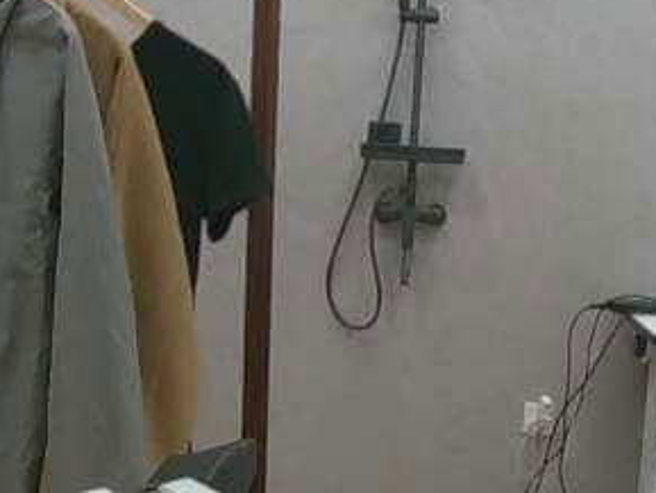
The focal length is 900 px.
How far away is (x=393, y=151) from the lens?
2368 mm

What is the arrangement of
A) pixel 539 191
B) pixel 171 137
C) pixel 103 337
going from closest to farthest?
1. pixel 103 337
2. pixel 171 137
3. pixel 539 191

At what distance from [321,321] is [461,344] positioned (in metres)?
0.406

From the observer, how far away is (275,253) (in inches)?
100.65

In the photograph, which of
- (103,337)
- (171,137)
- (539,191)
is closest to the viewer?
(103,337)

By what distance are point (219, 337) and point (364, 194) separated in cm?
57.6

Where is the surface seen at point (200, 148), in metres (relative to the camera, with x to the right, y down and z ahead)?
(-0.172, -0.134, 1.255)

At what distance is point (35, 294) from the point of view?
1007 millimetres

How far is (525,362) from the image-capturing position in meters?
2.507

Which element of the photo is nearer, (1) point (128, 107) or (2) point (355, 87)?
(1) point (128, 107)

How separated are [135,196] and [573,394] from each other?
1.759 meters

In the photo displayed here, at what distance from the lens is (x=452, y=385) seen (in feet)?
8.328

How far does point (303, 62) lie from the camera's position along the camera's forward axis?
2507mm

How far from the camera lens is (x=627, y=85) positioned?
2.400m

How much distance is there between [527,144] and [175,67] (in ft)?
4.662

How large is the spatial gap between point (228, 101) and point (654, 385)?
1481 millimetres

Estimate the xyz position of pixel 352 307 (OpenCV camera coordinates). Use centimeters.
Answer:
(7.5, 17.6, 255.2)

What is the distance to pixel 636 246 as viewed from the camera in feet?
7.998

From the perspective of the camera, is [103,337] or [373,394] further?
[373,394]

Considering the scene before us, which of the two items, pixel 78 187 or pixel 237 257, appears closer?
pixel 78 187

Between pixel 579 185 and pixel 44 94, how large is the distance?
177.2 centimetres

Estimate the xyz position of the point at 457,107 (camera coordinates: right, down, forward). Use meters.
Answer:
(0.361, -0.383, 2.465)

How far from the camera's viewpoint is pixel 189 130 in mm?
1252
